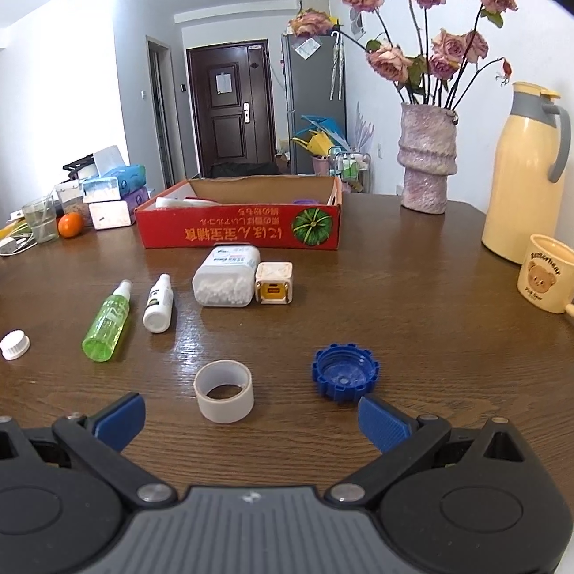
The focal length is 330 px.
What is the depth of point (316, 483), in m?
0.193
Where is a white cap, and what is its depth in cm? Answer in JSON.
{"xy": [14, 343], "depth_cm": 31.7}
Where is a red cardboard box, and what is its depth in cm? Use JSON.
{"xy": [257, 212], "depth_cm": 45.9}
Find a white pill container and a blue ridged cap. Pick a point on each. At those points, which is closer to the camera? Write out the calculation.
White pill container: at (223, 281), depth ≈ 35.4 cm
Blue ridged cap: at (345, 371), depth ≈ 26.8 cm
Comparison: 26.8 < 35.4
Closer: blue ridged cap
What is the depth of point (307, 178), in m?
0.621
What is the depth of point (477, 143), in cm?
68.5
